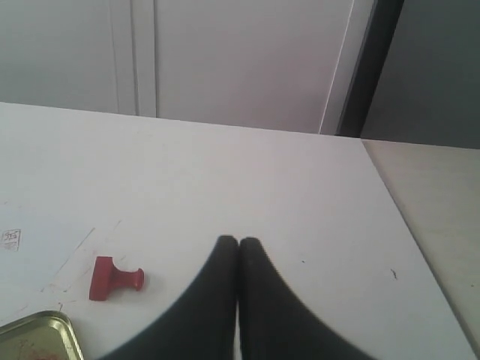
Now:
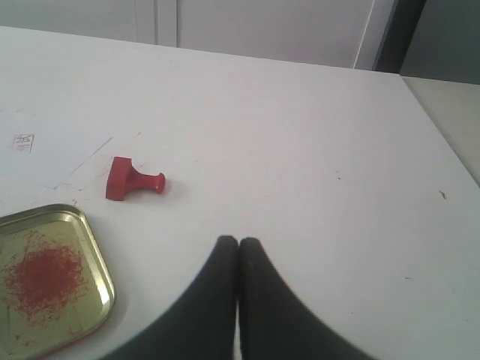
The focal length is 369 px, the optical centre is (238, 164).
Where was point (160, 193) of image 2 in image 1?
[139, 290]
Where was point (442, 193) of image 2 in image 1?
[394, 273]
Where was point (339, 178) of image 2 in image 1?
[303, 261]
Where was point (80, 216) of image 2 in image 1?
[66, 322]
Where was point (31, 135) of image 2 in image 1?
[18, 230]
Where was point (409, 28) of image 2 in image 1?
[370, 89]
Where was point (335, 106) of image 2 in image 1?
[301, 178]
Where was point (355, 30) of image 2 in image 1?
[320, 90]
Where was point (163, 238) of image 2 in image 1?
hidden
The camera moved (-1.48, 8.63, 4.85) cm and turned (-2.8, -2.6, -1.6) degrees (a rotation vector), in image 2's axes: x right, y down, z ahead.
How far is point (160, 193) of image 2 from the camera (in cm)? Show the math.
Match in image 1: (139, 290)
Lens distortion: small
With the camera's turn undone = (139, 290) rotated by (2.8, 2.6, 1.6) degrees = (155, 266)
Parallax in y = 266 - 193 = 73 px
Pixels from centre = 266 - 164 = 102 px
Depth = (focal length * move down - pixels from centre * move ahead) / parallax = (369 * 8.63 - 102 * 4.85) / 73 = (3184.47 - 494.7) / 73 = 2689.77 / 73 = 36.8 cm
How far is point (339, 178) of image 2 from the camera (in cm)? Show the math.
Match in image 1: (303, 261)
Lens distortion: small
With the camera's turn undone = (303, 261) rotated by (2.8, 2.6, 1.6) degrees = (317, 245)
Parallax in y = 245 - 178 = 67 px
Pixels from centre = 245 - 164 = 81 px
Depth = (focal length * move down - pixels from centre * move ahead) / parallax = (369 * 8.63 - 81 * 4.85) / 67 = (3184.47 - 392.85) / 67 = 2791.62 / 67 = 41.7 cm
